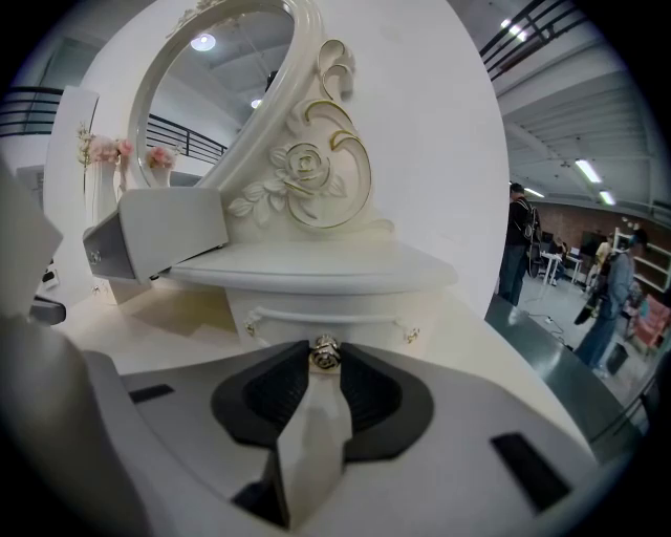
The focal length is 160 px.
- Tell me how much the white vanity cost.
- I can't tell its price from the photo.
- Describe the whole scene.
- A gripper with black pads is positioned at a knob on an ornate white vanity with a mirror and carved, gold-trimmed decoration. Pink flowers stand to the left, and on the right a large indoor space with people and furniture is visible under ceiling lights.
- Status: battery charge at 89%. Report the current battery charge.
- The battery charge is 89%.
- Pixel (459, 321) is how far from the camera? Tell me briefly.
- Roughly 6.9 inches from the viewpoint.
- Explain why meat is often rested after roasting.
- Resting lets the juices redistribute, so less liquid runs out when the meat is cut.
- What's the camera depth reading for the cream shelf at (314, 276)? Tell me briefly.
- 4.0 inches from the camera.
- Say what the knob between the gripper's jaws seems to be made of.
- It seems to be made of metal.
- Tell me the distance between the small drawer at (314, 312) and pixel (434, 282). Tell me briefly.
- Somewhere around 3.6 inches.
